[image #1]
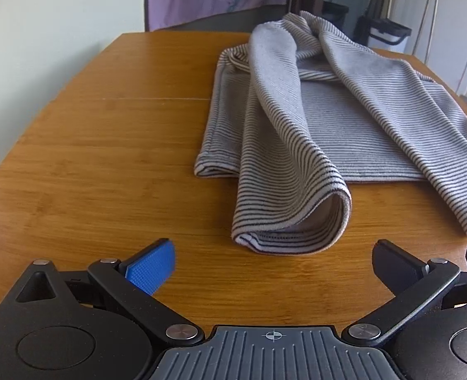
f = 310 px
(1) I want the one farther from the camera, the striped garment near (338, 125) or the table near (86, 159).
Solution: the striped garment
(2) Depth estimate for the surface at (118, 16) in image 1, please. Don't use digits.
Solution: forty-nine centimetres
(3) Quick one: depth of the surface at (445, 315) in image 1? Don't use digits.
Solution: six centimetres
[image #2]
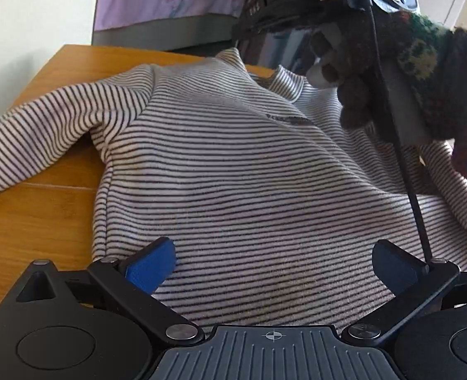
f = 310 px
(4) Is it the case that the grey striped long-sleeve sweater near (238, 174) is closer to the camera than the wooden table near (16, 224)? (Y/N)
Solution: N
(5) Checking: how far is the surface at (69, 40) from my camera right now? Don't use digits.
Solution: thirty-seven centimetres
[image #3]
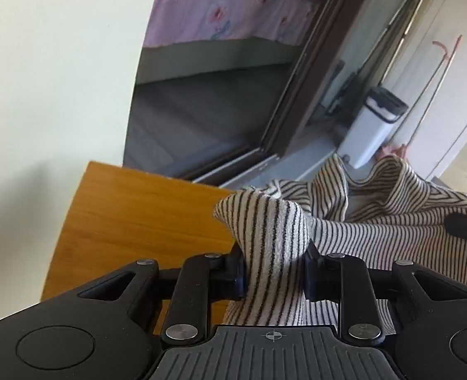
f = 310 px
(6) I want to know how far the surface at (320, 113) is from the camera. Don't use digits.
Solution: one hundred sixty centimetres
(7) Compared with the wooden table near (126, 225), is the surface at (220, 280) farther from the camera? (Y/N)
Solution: N
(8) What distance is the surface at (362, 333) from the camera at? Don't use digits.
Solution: six centimetres
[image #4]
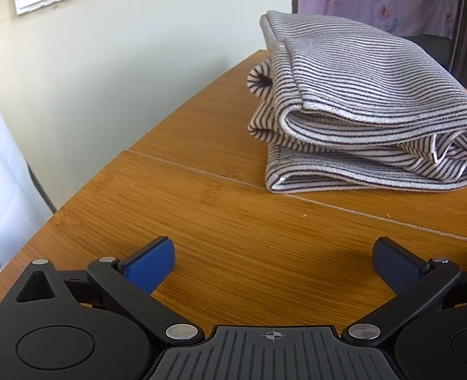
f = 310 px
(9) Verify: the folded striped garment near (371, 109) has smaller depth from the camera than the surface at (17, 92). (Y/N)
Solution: Y
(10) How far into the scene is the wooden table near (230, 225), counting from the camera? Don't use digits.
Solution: seventeen centimetres
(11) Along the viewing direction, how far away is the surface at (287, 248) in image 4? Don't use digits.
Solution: sixteen centimetres
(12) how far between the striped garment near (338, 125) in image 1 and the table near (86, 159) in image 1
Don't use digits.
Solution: twenty-three centimetres
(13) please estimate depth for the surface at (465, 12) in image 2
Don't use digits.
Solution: one hundred sixteen centimetres
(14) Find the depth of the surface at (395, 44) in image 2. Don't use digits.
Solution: sixteen centimetres
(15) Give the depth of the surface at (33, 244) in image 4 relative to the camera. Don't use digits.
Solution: seventeen centimetres
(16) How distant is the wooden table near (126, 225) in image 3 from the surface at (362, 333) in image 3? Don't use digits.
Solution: twenty centimetres
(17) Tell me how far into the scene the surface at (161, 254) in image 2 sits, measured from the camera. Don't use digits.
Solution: twelve centimetres
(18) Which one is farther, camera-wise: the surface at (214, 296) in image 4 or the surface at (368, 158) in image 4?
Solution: the surface at (368, 158) in image 4
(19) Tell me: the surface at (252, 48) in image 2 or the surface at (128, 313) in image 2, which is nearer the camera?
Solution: the surface at (128, 313) in image 2
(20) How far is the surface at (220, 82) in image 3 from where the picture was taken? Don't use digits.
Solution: one hundred fifty-three centimetres
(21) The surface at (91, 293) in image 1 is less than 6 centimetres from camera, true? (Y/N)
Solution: N
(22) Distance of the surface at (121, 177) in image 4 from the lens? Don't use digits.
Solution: twenty-one centimetres
